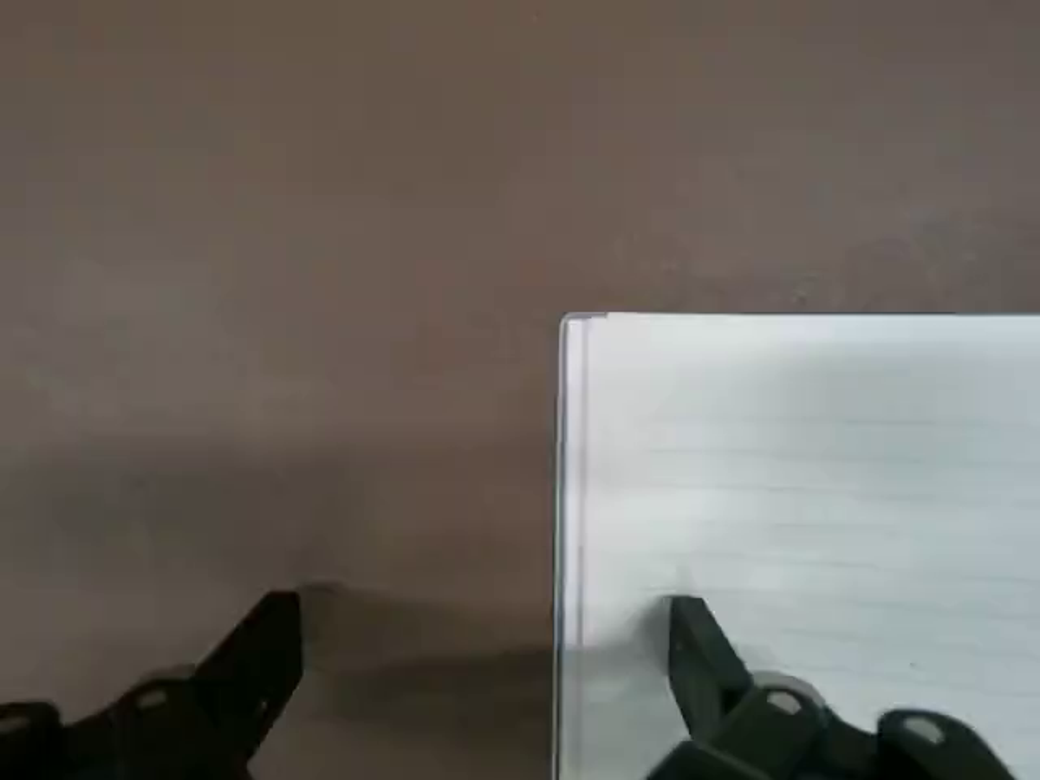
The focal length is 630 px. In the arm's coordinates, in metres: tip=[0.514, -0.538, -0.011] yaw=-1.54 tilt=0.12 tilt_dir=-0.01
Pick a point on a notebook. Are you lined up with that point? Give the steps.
Notebook: pixel (821, 475)
Where the gripper would land: (489, 603)
Error right in the picture ≈ 0.077 m
Error up in the picture ≈ 0.034 m
Picture right, in the arm's axes = (cos(yaw), sin(yaw)) = (cos(-1.54), sin(-1.54)) = (0.031, -1.000)
Picture up, in the arm's axes = (-sin(yaw), cos(yaw)) = (1.000, 0.031)
Move = error right · picture right + error up · picture up = 0.077 · (0.031, -1.000) + 0.034 · (1.000, 0.031) = (0.036, -0.076) m
Goal = tip + move = (0.514, -0.538) + (0.036, -0.076) = (0.550, -0.614) m
Distance to move = √(0.036² + (-0.076)²) = 0.084 m
Lined up (within 0.02 m)? 0.084 ≥ 0.02, so no
